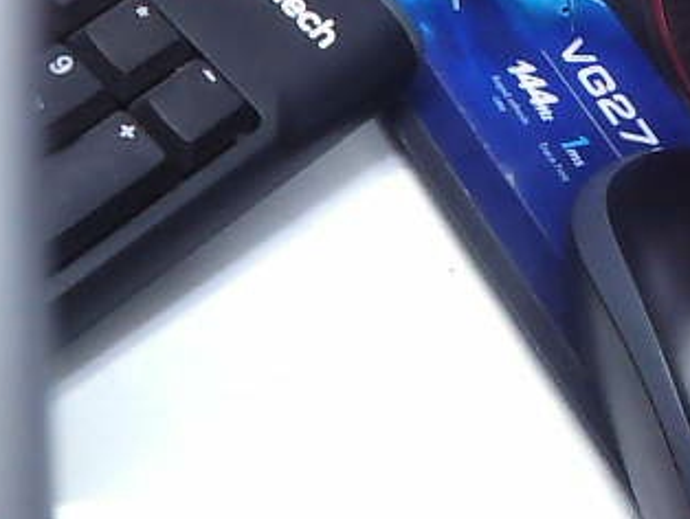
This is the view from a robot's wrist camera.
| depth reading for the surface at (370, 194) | 21.7 cm |
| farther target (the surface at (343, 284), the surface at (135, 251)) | the surface at (343, 284) |
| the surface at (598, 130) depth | 22.6 cm |
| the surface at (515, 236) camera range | 21.1 cm |
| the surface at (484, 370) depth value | 20.5 cm |
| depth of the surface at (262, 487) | 18.4 cm |
